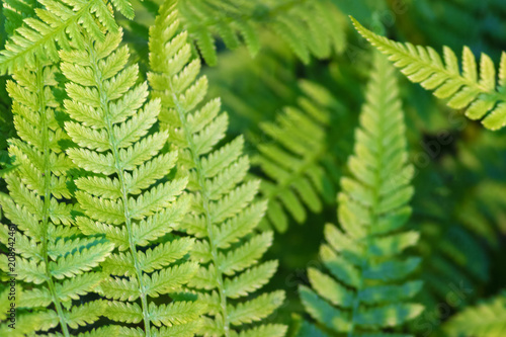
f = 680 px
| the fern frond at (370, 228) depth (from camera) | 56.7 centimetres |
